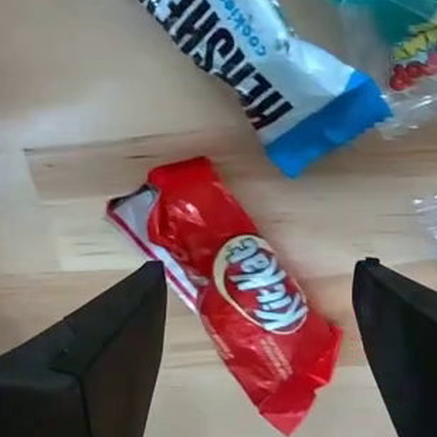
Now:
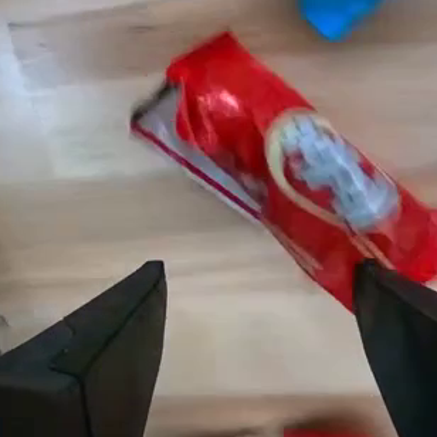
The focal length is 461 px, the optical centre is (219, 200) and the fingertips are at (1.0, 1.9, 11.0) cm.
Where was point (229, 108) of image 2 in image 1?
[192, 218]
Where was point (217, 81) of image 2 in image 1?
[187, 194]
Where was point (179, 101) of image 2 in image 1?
[153, 203]
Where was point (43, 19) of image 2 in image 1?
[54, 146]
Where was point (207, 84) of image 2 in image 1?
[178, 194]
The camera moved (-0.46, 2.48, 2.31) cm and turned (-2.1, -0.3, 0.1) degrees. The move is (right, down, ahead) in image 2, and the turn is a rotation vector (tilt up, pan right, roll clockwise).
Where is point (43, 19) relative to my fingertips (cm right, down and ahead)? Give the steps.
Same point in image 1: (54, 146)
Lens distortion: small
With the camera's turn undone = (54, 146) rotated by (2.1, 0.3, -0.1) degrees = (56, 129)
Parallax in y = 129 − 19 = 110 px
Pixels from centre = 129 − 200 = -71 px
Depth = (focal length × move down − pixels from centre × move ahead) ÷ parallax = (461 × 2.48 − (-71) × 2.31) ÷ 110 = (1143.28 − (-164.01)) ÷ 110 = 1307.29 ÷ 110 = 11.9 cm
Right of the camera = (x − centre x) × depth ÷ focal length = (43 − 219) × 11.9 ÷ 461 = -4.5 cm
Down from the camera = (y − centre y) × depth ÷ focal length = (19 − 200) × 11.9 ÷ 461 = -4.7 cm
From the fingertips = (right, down, depth) − fingertips = (-4.5, -4.7, 11.9) − (1.0, 1.9, 11.0) = (-5.5, -6.6, 0.9) cm
Between the fingers? no
